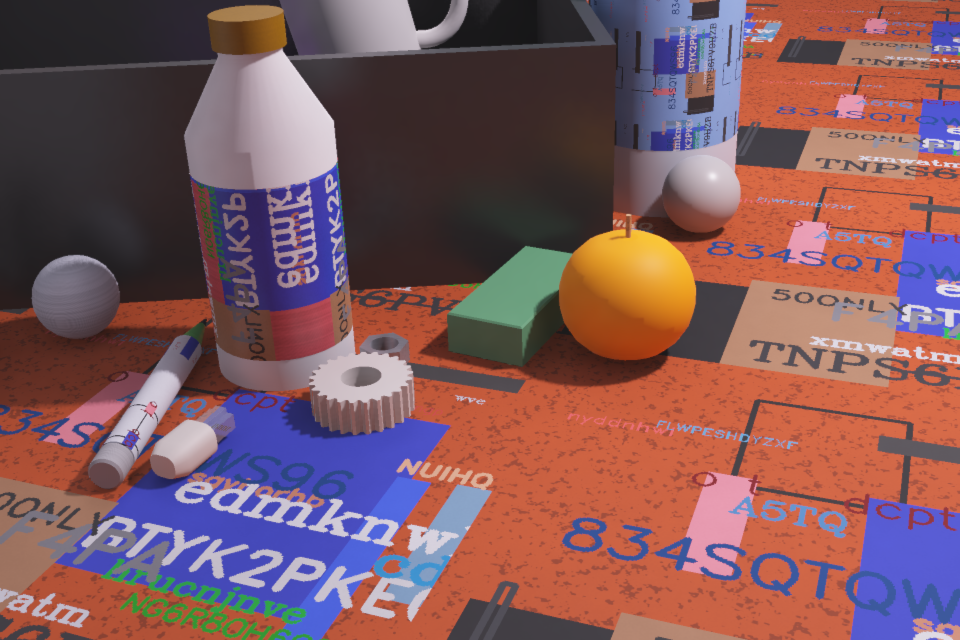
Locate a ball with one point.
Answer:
(75,296)

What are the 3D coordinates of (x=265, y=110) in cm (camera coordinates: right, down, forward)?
(-8.5, -8.3, 46.2)

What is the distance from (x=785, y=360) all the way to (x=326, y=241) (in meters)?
0.208

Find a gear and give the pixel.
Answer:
(362, 393)

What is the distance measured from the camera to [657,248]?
0.500 meters

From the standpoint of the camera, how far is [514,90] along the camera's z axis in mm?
557

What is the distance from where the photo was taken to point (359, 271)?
59.5cm

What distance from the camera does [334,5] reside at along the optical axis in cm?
62.8

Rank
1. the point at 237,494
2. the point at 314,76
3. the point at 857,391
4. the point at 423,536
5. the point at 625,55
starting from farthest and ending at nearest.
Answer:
the point at 625,55
the point at 314,76
the point at 857,391
the point at 237,494
the point at 423,536

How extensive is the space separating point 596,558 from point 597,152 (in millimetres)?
240

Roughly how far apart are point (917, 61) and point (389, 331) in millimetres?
609

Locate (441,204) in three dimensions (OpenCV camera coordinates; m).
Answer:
(-0.019, -0.058, 0.581)

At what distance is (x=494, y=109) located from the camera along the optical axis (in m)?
0.561

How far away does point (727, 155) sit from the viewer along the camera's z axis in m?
0.674

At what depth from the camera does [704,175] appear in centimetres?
62.5

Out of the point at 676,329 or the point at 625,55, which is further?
the point at 625,55

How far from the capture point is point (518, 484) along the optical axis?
0.439 m

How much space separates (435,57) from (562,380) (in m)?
0.165

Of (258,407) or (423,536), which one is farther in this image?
(258,407)
